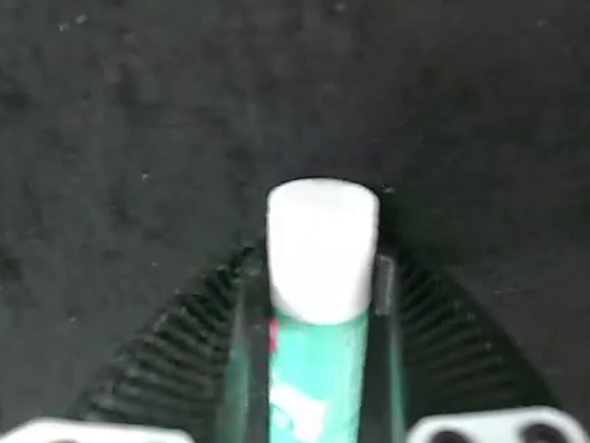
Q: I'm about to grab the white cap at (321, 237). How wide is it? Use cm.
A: 2.2
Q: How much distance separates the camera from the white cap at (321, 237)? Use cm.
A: 10.9
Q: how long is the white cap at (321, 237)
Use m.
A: 0.030
